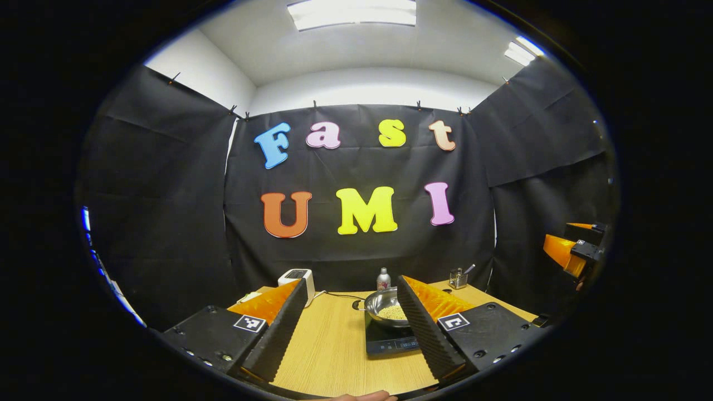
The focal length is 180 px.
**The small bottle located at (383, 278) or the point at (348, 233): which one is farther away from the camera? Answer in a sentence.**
That would be the point at (348, 233).

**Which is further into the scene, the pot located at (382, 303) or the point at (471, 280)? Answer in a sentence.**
That's the point at (471, 280).

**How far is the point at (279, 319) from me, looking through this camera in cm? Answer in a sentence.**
Its depth is about 7.4cm.

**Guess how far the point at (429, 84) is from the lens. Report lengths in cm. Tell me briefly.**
Maybe 129.9cm.

